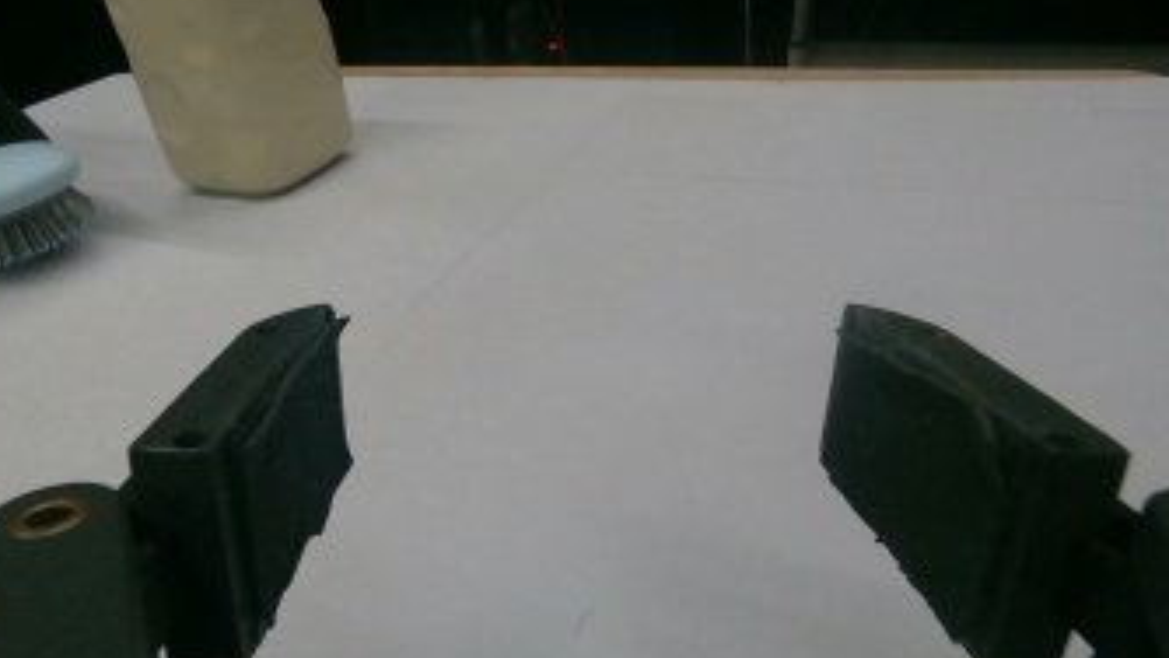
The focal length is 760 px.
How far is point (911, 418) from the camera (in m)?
0.083
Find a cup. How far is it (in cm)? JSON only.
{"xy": [211, 12], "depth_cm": 33.3}
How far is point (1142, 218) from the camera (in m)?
0.270
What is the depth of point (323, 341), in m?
0.091
